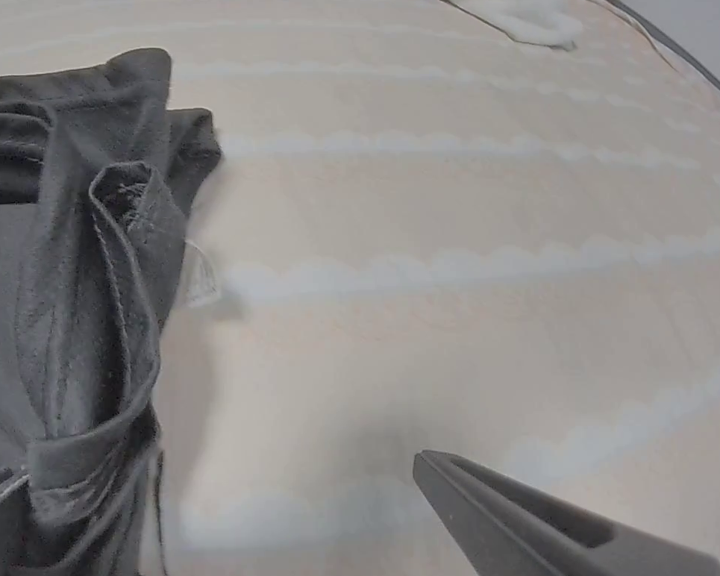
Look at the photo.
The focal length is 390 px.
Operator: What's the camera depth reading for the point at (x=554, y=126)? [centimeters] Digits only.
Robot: 25.0
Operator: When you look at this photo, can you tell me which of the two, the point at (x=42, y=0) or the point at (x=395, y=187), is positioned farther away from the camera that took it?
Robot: point at (x=42, y=0)
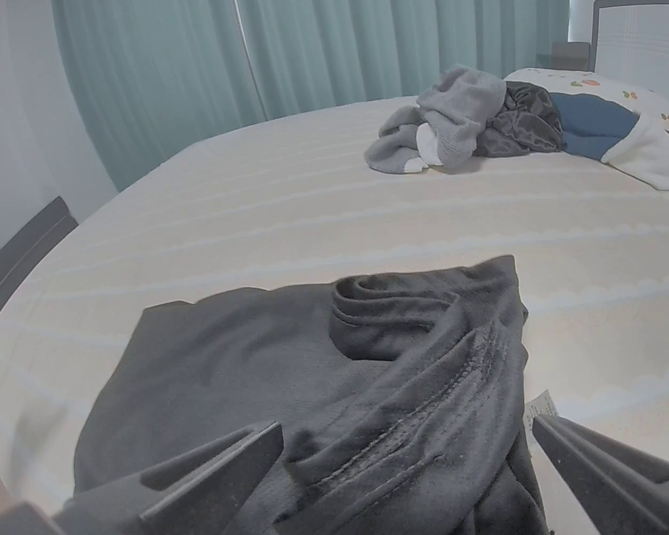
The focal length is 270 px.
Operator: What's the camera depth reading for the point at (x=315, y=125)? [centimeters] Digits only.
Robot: 82.9
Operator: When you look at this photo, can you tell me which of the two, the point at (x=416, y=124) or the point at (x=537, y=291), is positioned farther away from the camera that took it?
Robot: point at (x=416, y=124)
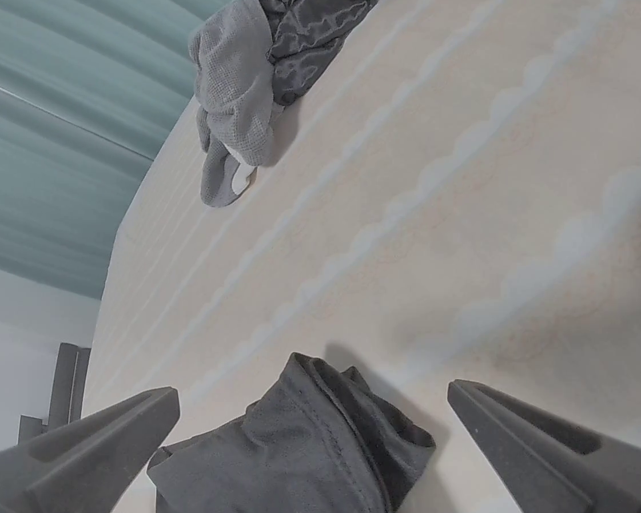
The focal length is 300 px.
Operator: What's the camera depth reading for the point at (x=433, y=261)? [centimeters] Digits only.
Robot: 14.5
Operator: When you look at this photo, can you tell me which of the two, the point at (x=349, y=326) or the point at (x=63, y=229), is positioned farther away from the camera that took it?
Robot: point at (x=63, y=229)
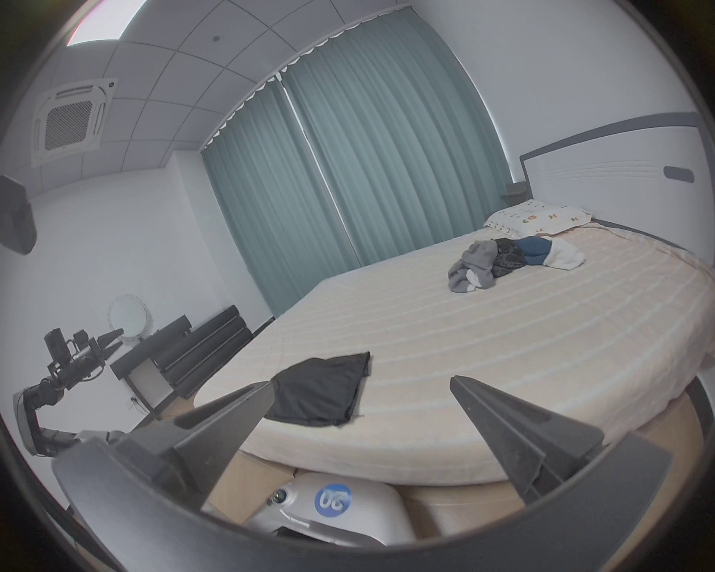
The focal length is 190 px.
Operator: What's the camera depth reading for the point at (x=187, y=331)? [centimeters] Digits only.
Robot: 171.6
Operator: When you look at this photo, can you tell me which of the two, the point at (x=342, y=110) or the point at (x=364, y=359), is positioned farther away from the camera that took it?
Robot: point at (x=342, y=110)
